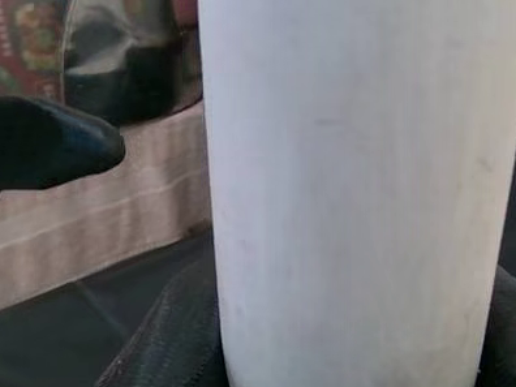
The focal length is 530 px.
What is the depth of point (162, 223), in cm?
81.2
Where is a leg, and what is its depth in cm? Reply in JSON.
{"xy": [366, 168], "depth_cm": 5.2}
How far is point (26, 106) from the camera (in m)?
0.16
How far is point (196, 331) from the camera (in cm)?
6.7
